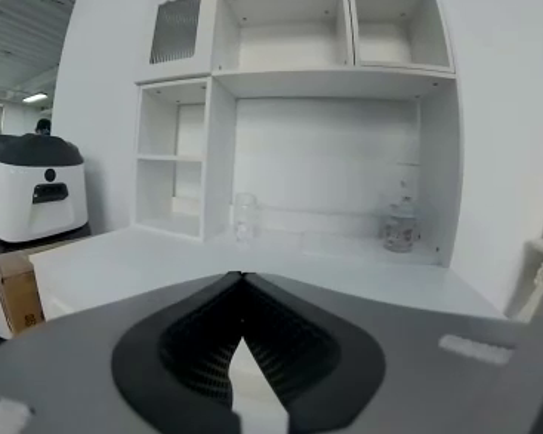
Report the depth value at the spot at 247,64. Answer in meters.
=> 0.721 meters.
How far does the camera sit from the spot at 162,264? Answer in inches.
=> 19.4 inches.
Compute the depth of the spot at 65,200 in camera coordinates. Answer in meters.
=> 0.718 meters.
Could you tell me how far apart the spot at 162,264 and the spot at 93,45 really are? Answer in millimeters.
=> 1386 millimeters.
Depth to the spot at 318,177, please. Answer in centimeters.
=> 78.5 centimeters.
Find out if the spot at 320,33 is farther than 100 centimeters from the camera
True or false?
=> False.
